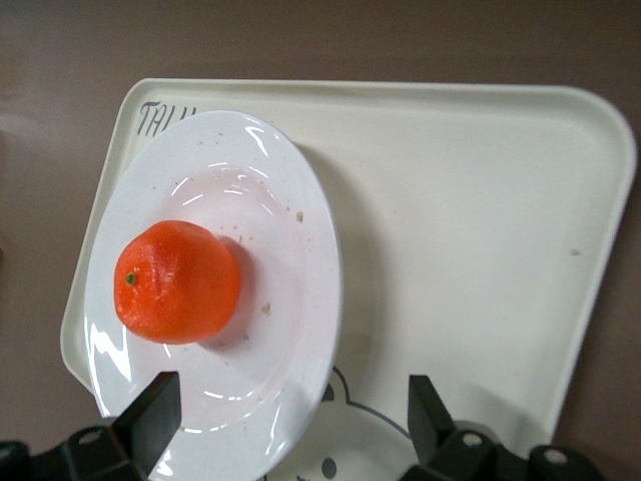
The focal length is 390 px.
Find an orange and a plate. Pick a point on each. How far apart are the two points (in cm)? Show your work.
Orange: at (176, 276), depth ~ 20.6 cm
Plate: at (223, 172), depth ~ 25.0 cm
Gap across the image ~ 6.4 cm
Depth gap = 25.0 - 20.6 = 4.4 cm
Straight-line distance = sqrt(gap across the image**2 + depth gap**2) = sqrt(6.4**2 + 4.4**2) = 7.8 cm
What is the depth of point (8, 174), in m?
0.540
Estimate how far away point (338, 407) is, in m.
0.206
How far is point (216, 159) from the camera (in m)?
0.249
